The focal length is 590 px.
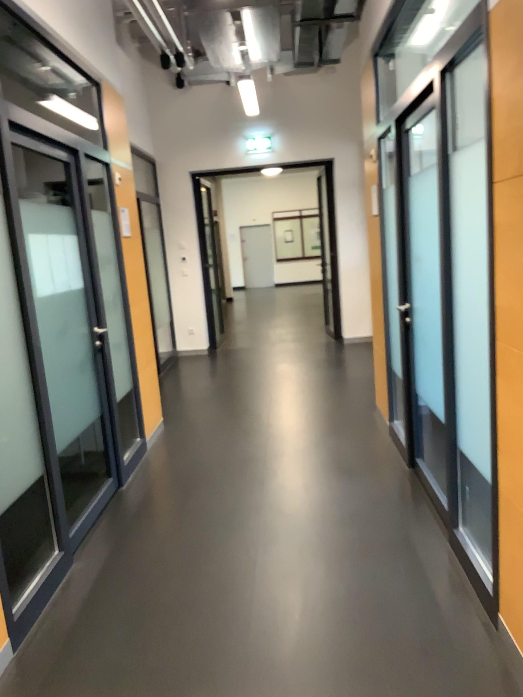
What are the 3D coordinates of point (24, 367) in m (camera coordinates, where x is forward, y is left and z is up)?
(2.52, 1.02, -0.09)

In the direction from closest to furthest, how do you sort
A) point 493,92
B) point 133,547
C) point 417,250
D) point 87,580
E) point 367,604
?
point 493,92, point 367,604, point 87,580, point 133,547, point 417,250

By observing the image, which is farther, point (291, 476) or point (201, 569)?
point (291, 476)

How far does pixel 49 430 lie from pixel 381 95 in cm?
305

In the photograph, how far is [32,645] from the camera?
87.9 inches

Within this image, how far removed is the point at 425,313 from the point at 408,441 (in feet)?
3.74

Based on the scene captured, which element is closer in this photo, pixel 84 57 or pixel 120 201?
pixel 84 57

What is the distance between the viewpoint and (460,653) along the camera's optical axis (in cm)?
203

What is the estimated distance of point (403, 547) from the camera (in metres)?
2.73

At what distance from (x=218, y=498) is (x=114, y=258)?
1796 mm

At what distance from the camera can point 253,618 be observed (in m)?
2.31

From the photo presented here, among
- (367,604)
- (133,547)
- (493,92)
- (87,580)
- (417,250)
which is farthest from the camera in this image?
(417,250)

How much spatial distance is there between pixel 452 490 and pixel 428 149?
163 cm

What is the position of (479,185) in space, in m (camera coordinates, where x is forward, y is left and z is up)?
(1.95, -0.72, 0.54)

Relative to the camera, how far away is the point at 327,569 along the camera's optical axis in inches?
103

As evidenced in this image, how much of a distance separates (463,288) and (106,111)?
2.84m

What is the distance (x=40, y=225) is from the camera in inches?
123

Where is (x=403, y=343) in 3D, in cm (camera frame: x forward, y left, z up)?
(362, -87, 2)

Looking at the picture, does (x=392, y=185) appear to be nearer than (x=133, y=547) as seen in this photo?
No

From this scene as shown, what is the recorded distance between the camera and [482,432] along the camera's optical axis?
2084mm

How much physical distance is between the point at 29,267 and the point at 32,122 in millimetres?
684

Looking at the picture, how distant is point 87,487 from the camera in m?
3.36

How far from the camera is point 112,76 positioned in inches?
166
